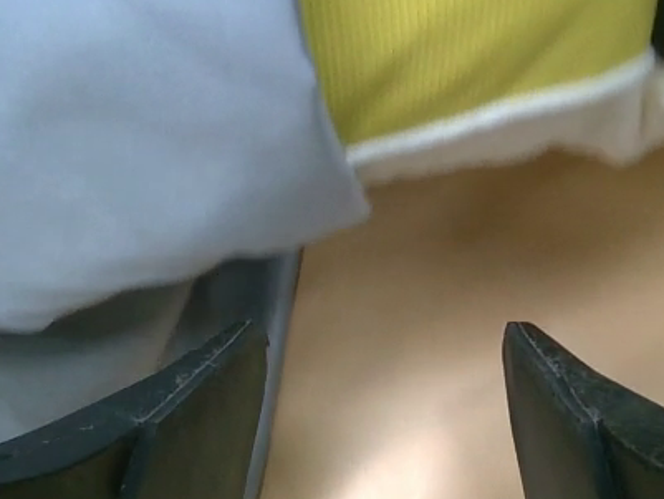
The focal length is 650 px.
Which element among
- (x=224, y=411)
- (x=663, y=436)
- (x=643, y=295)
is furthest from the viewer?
(x=643, y=295)

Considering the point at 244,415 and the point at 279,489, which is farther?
the point at 279,489

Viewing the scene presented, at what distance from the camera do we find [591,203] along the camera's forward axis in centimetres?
30.6

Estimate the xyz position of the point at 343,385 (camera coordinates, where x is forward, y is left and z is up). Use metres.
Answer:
(0.315, -0.006, -0.066)

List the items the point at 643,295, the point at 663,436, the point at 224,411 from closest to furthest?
1. the point at 663,436
2. the point at 224,411
3. the point at 643,295

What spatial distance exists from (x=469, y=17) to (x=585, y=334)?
0.675 ft

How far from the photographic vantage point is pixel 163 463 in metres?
0.09

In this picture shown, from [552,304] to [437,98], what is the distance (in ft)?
0.63

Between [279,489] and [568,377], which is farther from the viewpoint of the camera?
[279,489]

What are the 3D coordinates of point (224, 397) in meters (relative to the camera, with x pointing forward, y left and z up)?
(0.124, 0.020, -0.028)

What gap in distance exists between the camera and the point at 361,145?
0.14 metres

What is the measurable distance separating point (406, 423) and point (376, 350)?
3.8 cm

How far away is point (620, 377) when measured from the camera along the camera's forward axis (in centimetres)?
27.5

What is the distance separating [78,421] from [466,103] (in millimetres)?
92

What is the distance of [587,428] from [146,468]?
5.9cm

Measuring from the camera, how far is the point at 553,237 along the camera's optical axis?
0.31m

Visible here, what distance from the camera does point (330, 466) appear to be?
303 millimetres

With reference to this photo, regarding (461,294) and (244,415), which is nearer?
(244,415)

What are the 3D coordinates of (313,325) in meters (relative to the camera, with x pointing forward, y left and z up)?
(0.330, 0.009, -0.039)

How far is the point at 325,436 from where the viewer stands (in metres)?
0.31

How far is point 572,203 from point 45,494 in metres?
0.29

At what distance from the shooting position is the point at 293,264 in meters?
0.34

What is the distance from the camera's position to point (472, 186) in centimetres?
32.9
